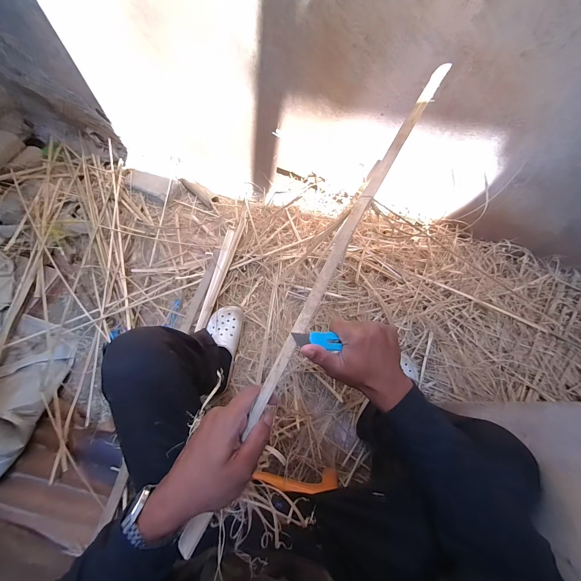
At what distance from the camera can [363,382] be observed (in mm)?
331

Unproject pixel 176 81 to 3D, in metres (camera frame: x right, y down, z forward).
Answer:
(-0.403, -0.741, 0.973)

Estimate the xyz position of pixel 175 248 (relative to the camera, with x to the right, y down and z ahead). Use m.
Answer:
(-0.421, -0.154, 1.007)

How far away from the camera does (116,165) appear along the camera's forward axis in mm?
1114

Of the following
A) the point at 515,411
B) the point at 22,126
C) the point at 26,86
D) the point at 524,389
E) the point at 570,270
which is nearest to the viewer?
the point at 515,411

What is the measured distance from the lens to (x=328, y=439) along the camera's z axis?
0.770 metres

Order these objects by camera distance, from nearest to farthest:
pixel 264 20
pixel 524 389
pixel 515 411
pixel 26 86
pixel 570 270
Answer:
pixel 515 411
pixel 264 20
pixel 524 389
pixel 570 270
pixel 26 86

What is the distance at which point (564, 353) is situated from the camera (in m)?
0.800

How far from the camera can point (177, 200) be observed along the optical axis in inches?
43.13

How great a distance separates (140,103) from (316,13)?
813mm

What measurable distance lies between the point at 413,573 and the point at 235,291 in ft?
2.454

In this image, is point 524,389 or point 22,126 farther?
point 22,126

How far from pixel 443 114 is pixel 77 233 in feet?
4.038

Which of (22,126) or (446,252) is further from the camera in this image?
(22,126)

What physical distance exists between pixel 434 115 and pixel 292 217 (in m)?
0.469

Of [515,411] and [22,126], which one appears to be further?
[22,126]

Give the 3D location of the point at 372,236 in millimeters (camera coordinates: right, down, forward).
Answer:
(267, -175, 896)

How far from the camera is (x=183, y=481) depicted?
0.250 metres

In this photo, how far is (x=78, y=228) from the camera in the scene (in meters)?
1.032

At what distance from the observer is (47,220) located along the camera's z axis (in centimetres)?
99.4

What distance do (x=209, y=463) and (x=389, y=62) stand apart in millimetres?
791

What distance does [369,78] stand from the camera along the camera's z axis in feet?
2.089

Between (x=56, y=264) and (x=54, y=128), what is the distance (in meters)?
0.775
